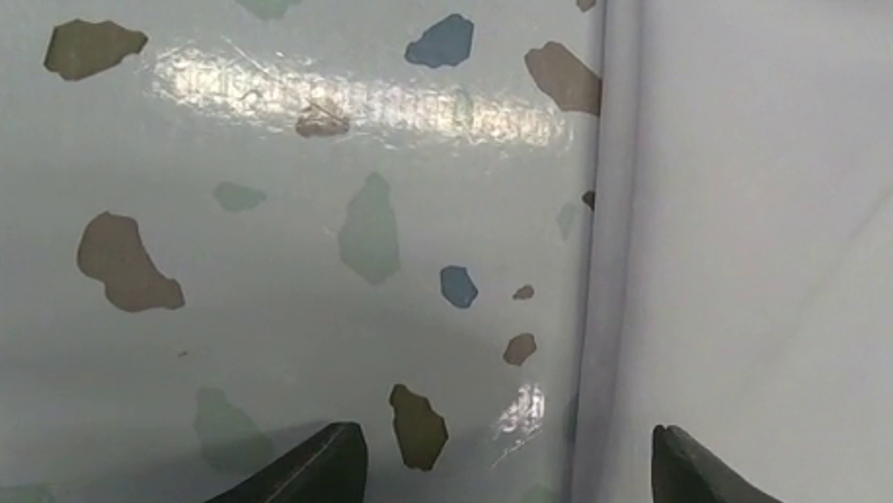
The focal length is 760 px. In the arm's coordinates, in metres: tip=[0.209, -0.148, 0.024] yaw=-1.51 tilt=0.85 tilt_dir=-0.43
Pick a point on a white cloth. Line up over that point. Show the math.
White cloth: at (870, 143)
Spot straight below the gripper: (467, 418)
Offset right in the picture ≈ 0.126 m
Offset up in the picture ≈ 0.066 m
Picture right, in the arm's axes = (cos(yaw), sin(yaw)) = (cos(-1.51), sin(-1.51)) = (0.061, -0.998)
Picture up, in the arm's axes = (-sin(yaw), cos(yaw)) = (0.998, 0.061)
Move = offset right * picture right + offset up * picture up = 0.126 * (0.061, -0.998) + 0.066 * (0.998, 0.061) = (0.074, -0.122) m
New position = tip + move = (0.209, -0.148) + (0.074, -0.122) = (0.283, -0.270) m
Length of the move = sqrt(0.074^2 + (-0.122)^2) = 0.143 m
Lined up already (within 0.02 m)? 0.143 >= 0.02, so no
